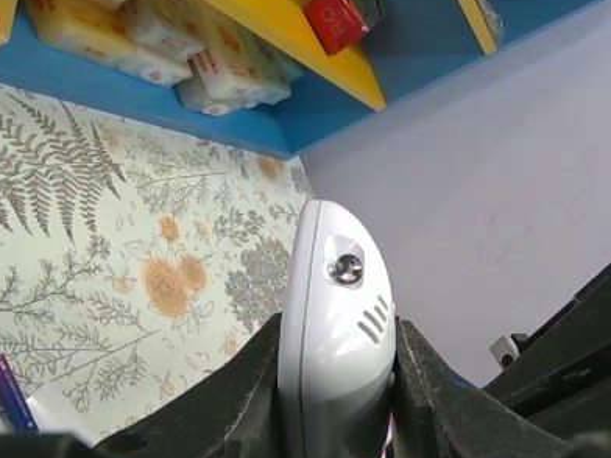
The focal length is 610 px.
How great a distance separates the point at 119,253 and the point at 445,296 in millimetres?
490

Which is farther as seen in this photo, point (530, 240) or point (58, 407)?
point (530, 240)

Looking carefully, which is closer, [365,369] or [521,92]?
[365,369]

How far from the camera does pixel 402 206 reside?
811 millimetres

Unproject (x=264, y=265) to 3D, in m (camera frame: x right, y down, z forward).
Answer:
(-0.039, 0.036, 0.600)

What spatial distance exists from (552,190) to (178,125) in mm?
457

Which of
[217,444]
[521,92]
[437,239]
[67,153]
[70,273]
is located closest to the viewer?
[217,444]

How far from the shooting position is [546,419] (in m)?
0.17

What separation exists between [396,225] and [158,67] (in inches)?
16.14

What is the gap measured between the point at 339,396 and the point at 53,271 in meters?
0.31

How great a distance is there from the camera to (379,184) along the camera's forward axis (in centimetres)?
82.1

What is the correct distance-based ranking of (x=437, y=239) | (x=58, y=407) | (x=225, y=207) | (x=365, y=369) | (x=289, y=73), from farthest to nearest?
(x=437, y=239)
(x=289, y=73)
(x=225, y=207)
(x=58, y=407)
(x=365, y=369)

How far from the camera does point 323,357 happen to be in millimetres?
95

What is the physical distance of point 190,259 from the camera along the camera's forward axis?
1.634 feet

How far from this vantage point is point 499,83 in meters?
0.75

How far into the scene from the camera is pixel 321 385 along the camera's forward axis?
97mm

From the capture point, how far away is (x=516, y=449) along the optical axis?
0.07 meters

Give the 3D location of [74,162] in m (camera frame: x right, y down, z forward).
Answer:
(-0.155, -0.044, 0.425)

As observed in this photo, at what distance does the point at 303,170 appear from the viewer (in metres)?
0.81

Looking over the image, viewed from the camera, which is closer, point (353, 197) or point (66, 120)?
point (66, 120)

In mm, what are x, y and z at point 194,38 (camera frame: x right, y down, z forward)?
(-89, -153, 506)

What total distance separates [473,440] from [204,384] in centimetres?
4.6

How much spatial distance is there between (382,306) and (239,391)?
2.8cm
